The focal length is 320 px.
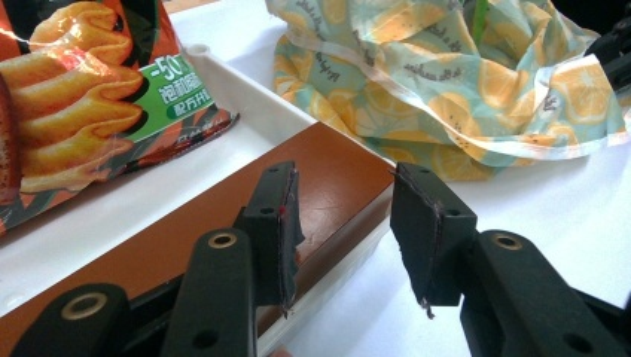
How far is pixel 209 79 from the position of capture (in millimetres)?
237

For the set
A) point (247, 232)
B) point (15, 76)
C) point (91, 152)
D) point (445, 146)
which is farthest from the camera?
point (445, 146)

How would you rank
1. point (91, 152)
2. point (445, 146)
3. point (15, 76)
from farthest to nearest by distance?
point (445, 146) → point (91, 152) → point (15, 76)

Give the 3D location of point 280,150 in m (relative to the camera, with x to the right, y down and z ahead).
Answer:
(-0.015, -0.012, 0.135)

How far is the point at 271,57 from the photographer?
0.308 metres

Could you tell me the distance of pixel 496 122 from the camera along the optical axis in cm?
17.4

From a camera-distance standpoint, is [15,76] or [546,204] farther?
[546,204]

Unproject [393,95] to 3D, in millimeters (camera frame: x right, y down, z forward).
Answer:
(43, -46, 178)

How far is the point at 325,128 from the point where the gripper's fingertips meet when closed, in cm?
4.7

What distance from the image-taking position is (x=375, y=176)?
0.438ft

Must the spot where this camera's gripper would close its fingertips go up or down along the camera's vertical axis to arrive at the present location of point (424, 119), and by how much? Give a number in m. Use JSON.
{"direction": "up", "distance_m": 0.035}

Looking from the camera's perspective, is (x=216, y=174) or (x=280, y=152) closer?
(x=280, y=152)

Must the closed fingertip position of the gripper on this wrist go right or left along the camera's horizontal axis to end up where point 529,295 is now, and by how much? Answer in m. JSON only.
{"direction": "right", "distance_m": 0.026}

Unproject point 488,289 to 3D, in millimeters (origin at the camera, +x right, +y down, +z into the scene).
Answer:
(32, 21, 60)

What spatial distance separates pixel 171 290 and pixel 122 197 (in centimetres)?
14.7

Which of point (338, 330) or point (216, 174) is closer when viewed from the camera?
point (338, 330)

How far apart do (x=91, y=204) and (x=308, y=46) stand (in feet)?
0.549

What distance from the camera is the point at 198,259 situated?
63mm

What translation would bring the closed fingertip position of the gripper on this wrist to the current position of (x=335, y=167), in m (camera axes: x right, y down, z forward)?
(-0.001, -0.007, 0.024)

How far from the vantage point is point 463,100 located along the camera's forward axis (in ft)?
0.561

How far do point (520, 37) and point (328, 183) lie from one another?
0.253m

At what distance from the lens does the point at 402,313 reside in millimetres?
154

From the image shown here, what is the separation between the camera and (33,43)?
0.126m

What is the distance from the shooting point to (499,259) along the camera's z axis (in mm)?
62

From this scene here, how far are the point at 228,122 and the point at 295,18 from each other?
0.085 meters

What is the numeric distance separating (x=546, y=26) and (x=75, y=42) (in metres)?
0.340

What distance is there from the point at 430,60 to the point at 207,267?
15.0 cm
